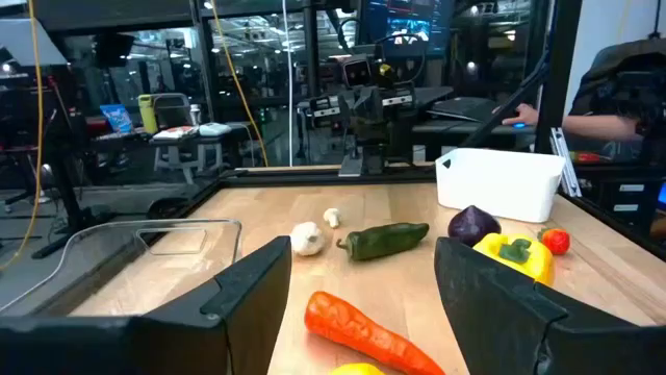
what is distance of the surface at (21, 50) to the camera
Maybe 2.46 m.
what is distance of the surface at (299, 264) to the camera
Maybe 0.47 m.
what is distance of the surface at (185, 130) to the camera
Maybe 2.07 m.
what is distance of the surface at (484, 24) to the camera
Maybe 3.16 m.
what is distance of the surface at (83, 63) to the camera
Maybe 3.01 m.
what is distance of the surface at (508, 274) to the camera
Maybe 0.08 m.
